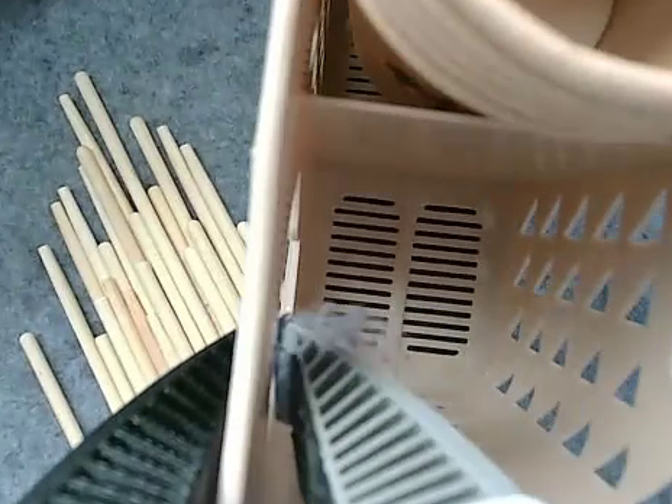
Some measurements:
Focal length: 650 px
> What's the range from the camera to the surface at 383,394 in metres? Leave out the unit.
0.109
> Let me check the distance from the surface at 351,461 to the surface at 416,464. I need it in metres. Leave out the unit.
0.009
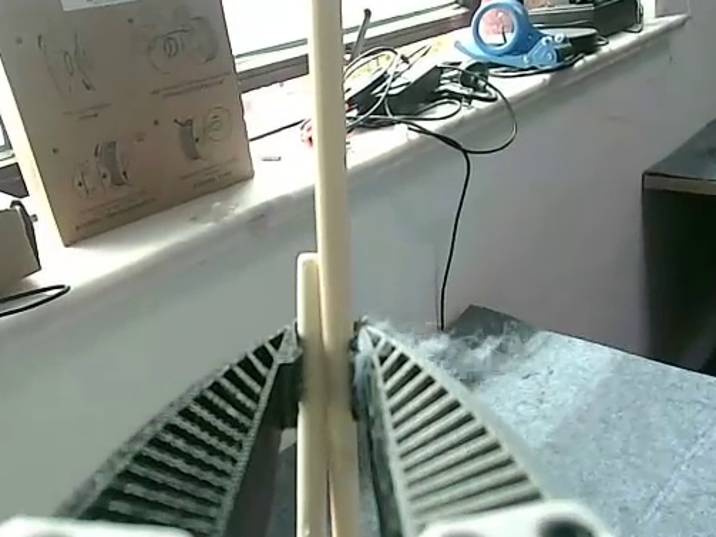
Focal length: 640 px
> What's the range from the camera to the cardboard box at 117,93 in metres? Leave out the unit.
0.494
> Let me check the distance from the cardboard box at 117,93 to the white sill at 145,257. I need it in metres. Leave out the unit.
0.134
